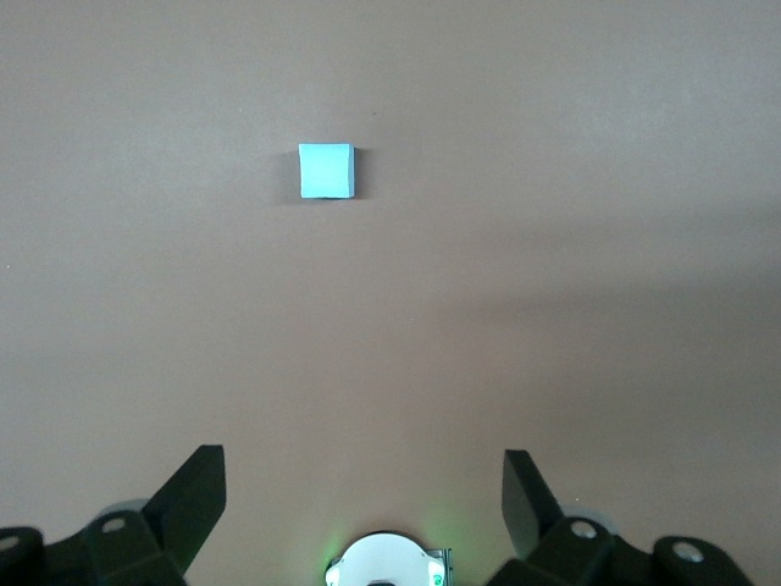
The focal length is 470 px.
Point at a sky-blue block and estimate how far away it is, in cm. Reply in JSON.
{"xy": [326, 164], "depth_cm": 54.8}
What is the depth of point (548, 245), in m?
0.623
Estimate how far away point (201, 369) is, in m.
0.661
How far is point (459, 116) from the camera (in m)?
0.586
